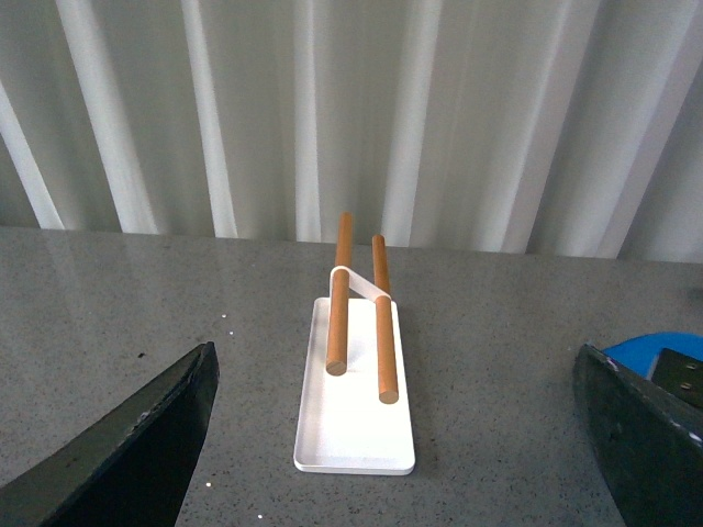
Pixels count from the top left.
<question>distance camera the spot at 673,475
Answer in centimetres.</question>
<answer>Around 7.3 cm</answer>
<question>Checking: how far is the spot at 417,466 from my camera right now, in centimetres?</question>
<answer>Around 38.6 cm</answer>
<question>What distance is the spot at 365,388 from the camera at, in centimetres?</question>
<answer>Around 45.7 cm</answer>
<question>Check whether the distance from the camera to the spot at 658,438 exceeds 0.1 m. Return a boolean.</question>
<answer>False</answer>
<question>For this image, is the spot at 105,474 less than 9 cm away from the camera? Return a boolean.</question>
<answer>True</answer>
